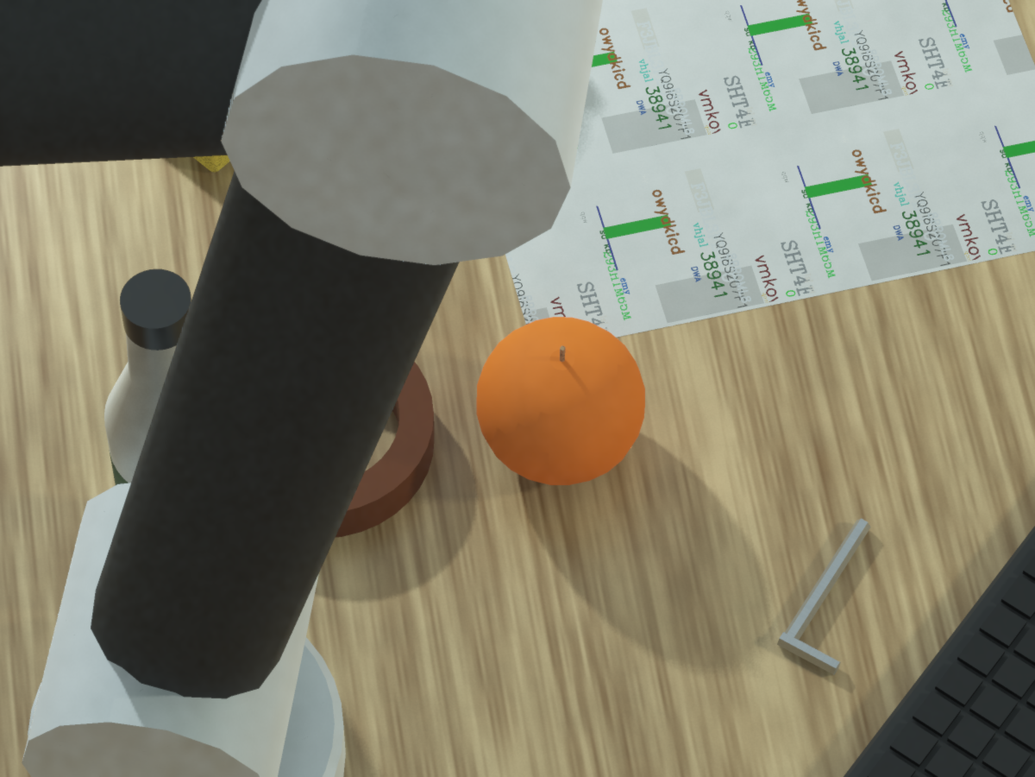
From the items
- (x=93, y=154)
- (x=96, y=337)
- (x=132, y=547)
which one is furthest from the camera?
(x=96, y=337)

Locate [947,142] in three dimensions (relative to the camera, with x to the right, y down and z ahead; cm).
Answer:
(22.1, -12.7, 180.6)

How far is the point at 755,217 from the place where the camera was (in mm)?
1781

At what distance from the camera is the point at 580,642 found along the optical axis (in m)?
1.653

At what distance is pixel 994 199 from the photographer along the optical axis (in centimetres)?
178.7

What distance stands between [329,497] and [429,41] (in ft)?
1.064

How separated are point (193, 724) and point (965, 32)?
2.046 ft

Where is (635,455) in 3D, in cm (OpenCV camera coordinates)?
(5.7, 3.2, 170.7)

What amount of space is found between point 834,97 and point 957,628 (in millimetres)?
320

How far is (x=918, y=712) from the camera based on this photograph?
63.62 inches

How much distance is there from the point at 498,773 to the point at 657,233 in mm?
311

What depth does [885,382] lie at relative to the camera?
1730 millimetres

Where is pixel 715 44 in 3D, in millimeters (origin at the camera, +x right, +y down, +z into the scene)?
(104, -180, 1838)

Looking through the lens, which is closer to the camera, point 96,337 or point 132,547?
point 132,547

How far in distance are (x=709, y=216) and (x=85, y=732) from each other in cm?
47.7

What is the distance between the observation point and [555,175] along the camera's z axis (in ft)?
3.532

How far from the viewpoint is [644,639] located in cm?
165.4

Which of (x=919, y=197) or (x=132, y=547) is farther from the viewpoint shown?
(x=919, y=197)

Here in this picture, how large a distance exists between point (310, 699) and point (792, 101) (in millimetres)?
435

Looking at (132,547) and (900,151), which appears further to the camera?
(900,151)

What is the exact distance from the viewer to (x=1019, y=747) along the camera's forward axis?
1.607m

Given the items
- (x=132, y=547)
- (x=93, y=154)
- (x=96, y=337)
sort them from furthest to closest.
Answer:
(x=96, y=337), (x=132, y=547), (x=93, y=154)

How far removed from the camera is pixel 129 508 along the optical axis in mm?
1398
